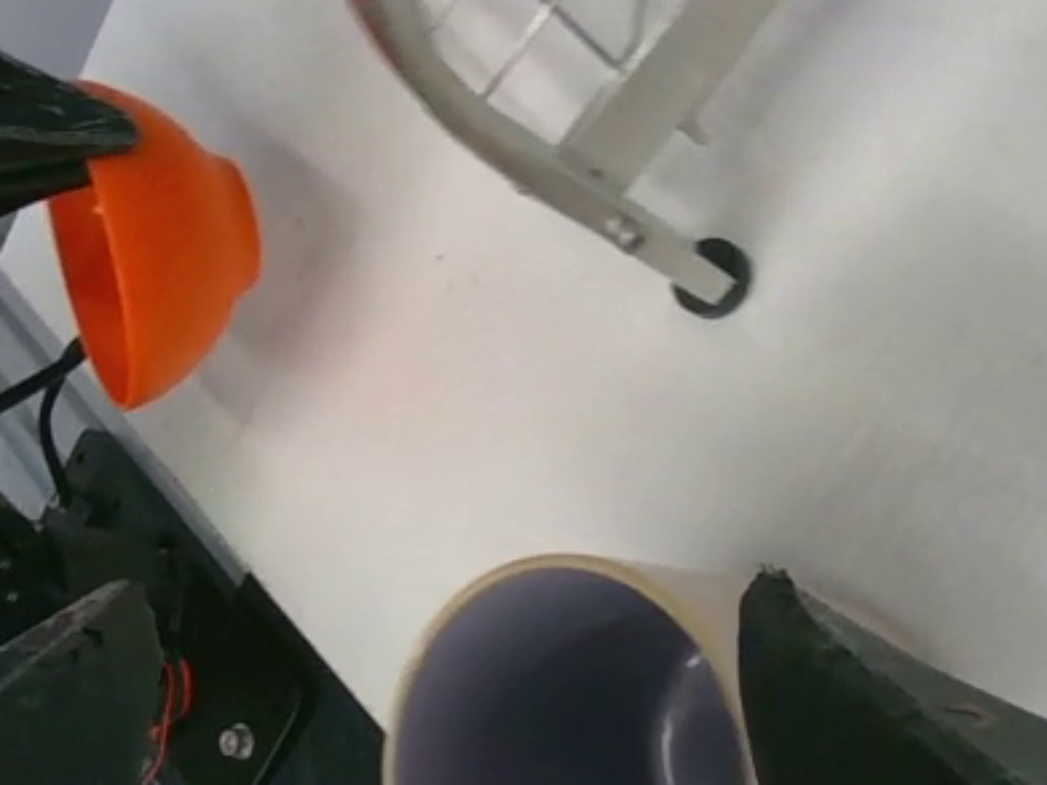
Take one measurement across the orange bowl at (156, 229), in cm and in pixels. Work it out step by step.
True size ≈ 6.5 cm
Edge pixels: (59, 258), (250, 206)
Size in pixels = sqrt((250 - 59)^2 + (258 - 206)^2) = 198 px
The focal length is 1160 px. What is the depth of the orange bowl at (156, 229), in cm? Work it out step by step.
Depth = focal length * true size / size in pixels = 1160 * 6.5 / 198 = 38.1 cm
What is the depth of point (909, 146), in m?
0.315
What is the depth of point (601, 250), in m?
0.377
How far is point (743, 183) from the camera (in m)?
0.346
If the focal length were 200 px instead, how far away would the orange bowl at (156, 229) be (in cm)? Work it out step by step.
Depth = focal length * true size / size in pixels = 200 * 6.5 / 198 = 6.6 cm
